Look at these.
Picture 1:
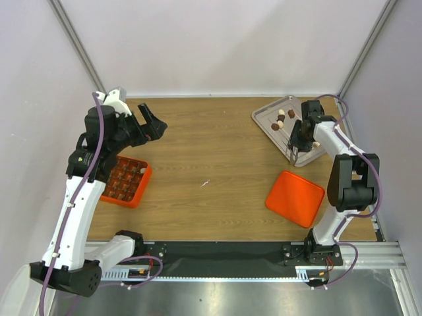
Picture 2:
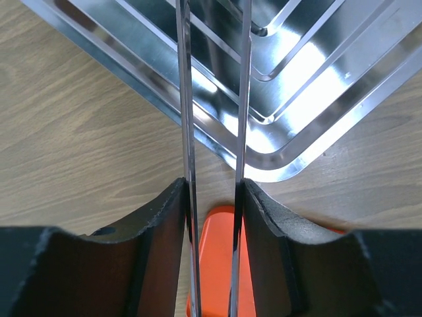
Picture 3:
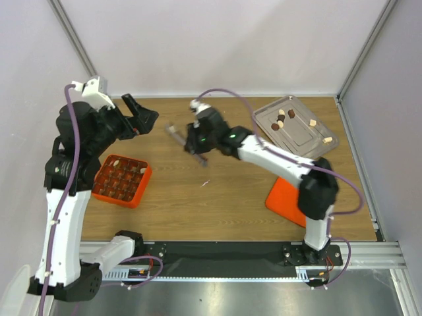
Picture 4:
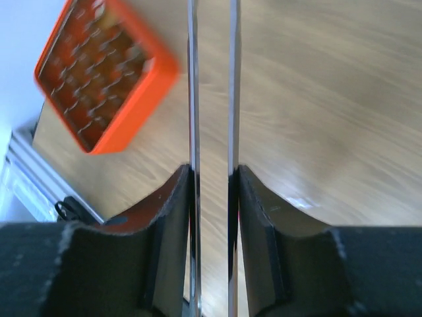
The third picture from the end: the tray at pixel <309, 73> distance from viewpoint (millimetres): 182
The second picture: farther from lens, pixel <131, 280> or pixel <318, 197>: pixel <318, 197>
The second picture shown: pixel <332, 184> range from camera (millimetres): 219
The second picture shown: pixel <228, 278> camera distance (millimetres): 278
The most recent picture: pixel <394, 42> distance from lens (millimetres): 264
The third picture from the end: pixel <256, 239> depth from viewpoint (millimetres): 98
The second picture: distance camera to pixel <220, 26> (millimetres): 178
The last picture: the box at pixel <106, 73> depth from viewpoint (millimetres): 387
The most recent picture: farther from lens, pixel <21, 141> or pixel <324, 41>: pixel <21, 141>
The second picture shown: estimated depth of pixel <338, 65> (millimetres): 178
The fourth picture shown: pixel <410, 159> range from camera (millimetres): 261
